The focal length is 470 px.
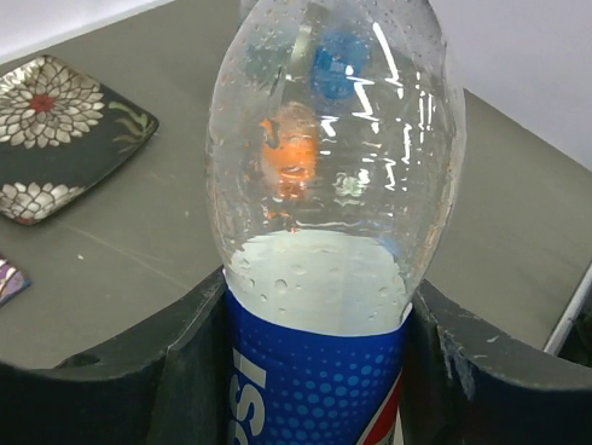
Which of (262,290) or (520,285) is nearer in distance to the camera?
(262,290)

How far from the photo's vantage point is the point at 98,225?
0.492m

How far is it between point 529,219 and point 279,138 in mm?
595

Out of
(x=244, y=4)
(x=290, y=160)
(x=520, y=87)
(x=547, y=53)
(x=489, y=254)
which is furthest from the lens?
(x=520, y=87)

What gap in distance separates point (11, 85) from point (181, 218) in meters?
0.270

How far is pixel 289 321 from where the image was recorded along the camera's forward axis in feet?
0.297

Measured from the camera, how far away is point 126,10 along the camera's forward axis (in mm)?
715

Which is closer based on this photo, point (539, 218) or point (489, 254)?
point (489, 254)

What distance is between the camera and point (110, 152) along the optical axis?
1.745ft

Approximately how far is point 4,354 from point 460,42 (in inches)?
28.20

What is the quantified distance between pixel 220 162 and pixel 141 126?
19.68 inches

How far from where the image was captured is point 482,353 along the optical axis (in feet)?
0.253

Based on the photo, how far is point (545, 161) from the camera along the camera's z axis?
667mm

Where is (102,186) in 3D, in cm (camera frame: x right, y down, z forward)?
(-21.1, -3.9, 51.9)

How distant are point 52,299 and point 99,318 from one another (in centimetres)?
4.8

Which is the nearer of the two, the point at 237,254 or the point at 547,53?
the point at 237,254

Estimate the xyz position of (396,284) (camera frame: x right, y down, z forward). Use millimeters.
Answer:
(20, 12, 93)

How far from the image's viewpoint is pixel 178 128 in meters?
0.586

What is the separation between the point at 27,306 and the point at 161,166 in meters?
0.201

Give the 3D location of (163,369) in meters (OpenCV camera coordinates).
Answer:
(-0.020, 0.022, 0.072)

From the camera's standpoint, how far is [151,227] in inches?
19.70

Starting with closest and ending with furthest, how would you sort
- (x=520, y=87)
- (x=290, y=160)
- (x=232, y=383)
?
(x=290, y=160)
(x=232, y=383)
(x=520, y=87)

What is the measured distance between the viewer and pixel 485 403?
0.059 metres
